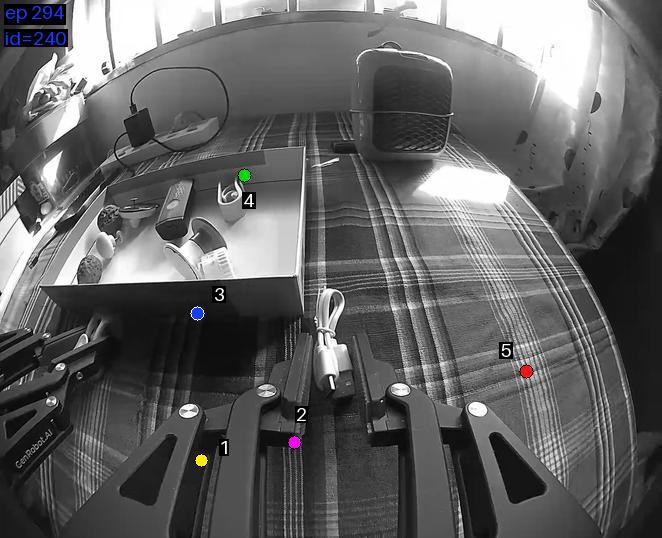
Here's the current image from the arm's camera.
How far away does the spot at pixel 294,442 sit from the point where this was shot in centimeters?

6.5

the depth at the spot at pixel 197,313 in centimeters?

13.4

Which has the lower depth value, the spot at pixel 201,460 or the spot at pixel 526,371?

spot at pixel 201,460

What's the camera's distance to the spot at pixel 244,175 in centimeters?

21.8

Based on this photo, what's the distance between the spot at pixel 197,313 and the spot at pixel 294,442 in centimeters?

10.1

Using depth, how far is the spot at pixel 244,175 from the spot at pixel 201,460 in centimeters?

22.7

